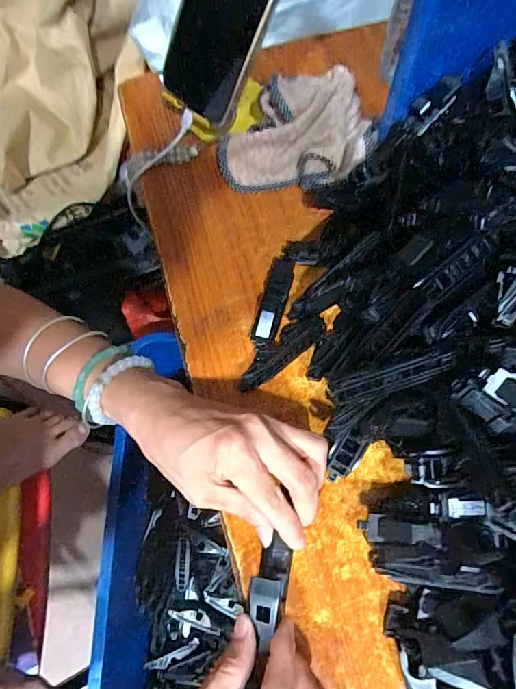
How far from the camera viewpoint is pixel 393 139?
0.316 meters

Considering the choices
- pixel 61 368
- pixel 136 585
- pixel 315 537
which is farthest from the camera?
pixel 136 585

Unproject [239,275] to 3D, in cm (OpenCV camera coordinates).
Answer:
(-1.5, -5.8, 34.3)

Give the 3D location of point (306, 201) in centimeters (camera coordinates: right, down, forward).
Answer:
(4.4, -12.9, 36.9)

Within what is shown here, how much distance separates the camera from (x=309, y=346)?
31.2 cm

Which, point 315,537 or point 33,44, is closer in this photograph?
point 315,537

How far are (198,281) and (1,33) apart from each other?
712 mm

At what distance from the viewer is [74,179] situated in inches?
29.69

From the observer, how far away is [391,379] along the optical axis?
25.6 cm

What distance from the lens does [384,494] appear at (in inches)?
10.82

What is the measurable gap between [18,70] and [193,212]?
63.2 cm

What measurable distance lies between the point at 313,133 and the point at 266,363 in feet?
0.680

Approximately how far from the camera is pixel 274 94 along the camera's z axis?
1.143 feet

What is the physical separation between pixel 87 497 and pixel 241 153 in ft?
2.442

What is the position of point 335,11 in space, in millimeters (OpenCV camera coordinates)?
(116, -499, 612)

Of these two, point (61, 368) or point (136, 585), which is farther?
point (136, 585)

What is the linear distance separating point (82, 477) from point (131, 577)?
0.294m

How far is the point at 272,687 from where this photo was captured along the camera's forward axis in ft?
0.657

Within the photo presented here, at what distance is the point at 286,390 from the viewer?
305 mm

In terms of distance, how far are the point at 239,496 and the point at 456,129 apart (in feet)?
0.989

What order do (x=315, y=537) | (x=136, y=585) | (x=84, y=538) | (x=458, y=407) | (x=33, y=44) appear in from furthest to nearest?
(x=84, y=538), (x=33, y=44), (x=136, y=585), (x=315, y=537), (x=458, y=407)

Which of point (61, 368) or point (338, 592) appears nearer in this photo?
point (338, 592)

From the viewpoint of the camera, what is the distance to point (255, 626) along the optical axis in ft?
0.752
